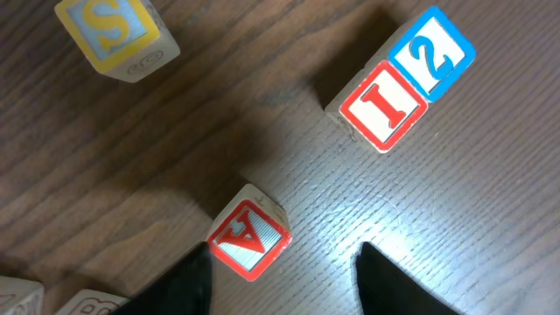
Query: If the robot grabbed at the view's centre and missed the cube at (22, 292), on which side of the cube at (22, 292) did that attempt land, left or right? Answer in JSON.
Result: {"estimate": "right"}
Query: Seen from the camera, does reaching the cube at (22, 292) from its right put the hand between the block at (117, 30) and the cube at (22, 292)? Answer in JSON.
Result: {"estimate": "yes"}
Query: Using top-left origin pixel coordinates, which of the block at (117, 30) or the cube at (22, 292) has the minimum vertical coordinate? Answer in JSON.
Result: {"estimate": "the block"}
